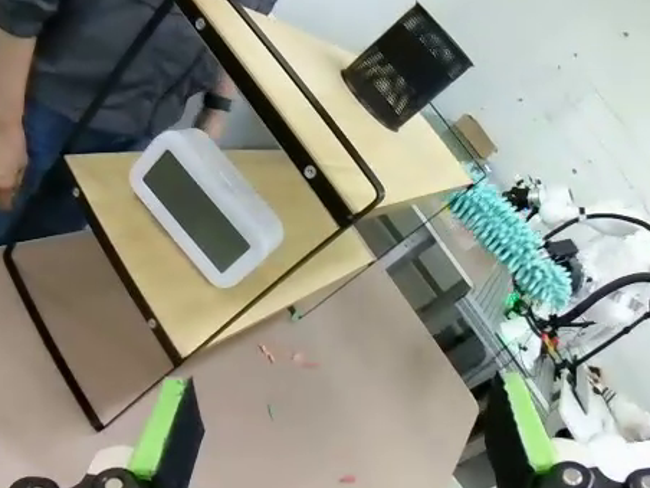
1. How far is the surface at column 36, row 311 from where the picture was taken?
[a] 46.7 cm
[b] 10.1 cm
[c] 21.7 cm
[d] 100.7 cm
a
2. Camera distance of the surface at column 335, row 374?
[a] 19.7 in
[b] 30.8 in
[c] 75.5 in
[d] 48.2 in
b
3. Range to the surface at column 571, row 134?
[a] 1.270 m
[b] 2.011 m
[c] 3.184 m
c
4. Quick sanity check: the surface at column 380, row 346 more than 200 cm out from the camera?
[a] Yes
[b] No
b
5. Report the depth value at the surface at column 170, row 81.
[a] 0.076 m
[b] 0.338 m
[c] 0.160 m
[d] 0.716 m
d
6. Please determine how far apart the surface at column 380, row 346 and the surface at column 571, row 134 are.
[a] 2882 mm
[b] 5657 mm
a
